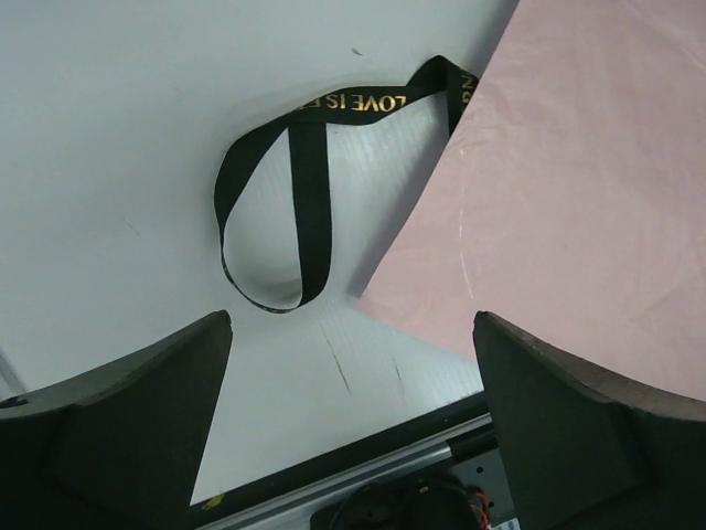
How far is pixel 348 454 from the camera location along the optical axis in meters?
0.342

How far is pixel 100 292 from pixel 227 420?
13.0 centimetres

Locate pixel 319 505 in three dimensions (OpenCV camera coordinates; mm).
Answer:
(-18, 201, 345)

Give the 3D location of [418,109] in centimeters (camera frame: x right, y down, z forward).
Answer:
(5.1, -10.3, 27.4)

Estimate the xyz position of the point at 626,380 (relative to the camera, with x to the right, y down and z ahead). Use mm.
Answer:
(55, 22, 79)

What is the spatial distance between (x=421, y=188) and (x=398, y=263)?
2.15 inches

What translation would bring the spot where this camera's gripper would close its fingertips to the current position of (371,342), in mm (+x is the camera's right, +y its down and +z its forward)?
(24, 42, 165)

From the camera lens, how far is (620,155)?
0.290 metres

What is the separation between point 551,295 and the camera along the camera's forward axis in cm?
31.3

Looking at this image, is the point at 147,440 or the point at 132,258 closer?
the point at 147,440

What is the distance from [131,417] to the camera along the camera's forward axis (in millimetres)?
82

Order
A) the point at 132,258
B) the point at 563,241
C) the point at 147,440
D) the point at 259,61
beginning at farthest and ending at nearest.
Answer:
the point at 563,241, the point at 132,258, the point at 259,61, the point at 147,440

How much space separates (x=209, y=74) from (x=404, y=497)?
0.352 metres

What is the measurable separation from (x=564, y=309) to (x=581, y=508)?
277mm

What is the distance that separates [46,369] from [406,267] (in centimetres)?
25.8

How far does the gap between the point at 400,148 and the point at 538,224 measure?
4.51 inches

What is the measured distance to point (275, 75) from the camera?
0.847ft

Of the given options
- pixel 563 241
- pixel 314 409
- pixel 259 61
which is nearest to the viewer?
pixel 259 61

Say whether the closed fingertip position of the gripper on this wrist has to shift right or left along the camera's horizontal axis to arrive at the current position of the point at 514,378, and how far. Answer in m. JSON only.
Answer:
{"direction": "right", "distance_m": 0.045}

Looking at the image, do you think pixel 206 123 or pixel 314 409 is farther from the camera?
pixel 314 409

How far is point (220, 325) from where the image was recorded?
133 mm

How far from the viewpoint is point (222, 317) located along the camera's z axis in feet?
0.446

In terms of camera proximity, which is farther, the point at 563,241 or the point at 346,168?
the point at 563,241

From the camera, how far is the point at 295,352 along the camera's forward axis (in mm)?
309

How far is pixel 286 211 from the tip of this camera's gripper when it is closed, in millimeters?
147

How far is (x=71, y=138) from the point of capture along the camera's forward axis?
0.254 m

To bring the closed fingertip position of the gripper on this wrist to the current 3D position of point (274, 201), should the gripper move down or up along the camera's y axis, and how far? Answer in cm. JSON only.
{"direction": "up", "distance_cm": 6.0}
